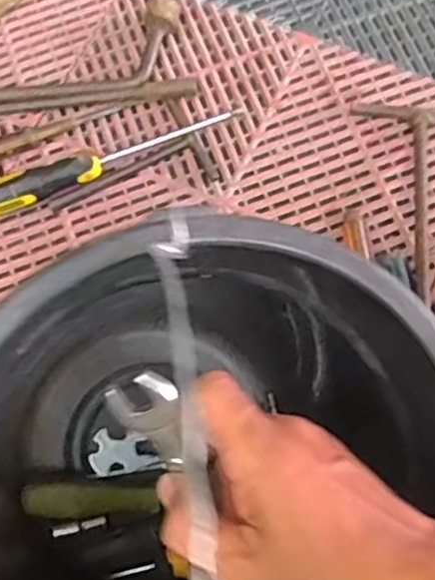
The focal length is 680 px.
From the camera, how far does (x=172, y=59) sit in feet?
2.257

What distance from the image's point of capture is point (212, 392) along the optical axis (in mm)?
305

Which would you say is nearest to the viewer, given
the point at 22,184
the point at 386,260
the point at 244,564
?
the point at 244,564

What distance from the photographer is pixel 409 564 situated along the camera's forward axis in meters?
0.272

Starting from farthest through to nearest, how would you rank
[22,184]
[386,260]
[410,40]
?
[410,40], [22,184], [386,260]

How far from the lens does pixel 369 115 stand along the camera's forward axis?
0.654m

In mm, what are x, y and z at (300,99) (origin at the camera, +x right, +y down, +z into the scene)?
(80, -183, 663)

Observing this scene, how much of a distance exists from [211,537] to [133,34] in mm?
620

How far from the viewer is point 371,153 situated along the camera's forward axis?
0.640m

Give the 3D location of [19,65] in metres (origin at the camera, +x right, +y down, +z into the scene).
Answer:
(-0.199, -0.225, 0.698)

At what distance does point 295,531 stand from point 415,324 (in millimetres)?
117

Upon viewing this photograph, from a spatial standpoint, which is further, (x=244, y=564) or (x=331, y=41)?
(x=331, y=41)

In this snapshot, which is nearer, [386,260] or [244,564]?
[244,564]

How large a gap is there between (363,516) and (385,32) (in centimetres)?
54.9

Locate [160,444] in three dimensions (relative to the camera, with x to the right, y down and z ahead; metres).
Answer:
(-0.027, 0.074, 0.323)

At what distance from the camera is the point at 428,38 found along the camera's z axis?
68.4cm

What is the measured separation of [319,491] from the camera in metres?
0.281

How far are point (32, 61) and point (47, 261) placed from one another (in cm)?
22.0

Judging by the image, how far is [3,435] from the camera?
47.3cm

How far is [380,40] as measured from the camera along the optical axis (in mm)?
684

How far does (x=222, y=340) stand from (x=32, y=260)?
0.208 meters

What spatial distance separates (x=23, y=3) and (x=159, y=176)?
254 millimetres

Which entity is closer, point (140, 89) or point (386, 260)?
point (386, 260)
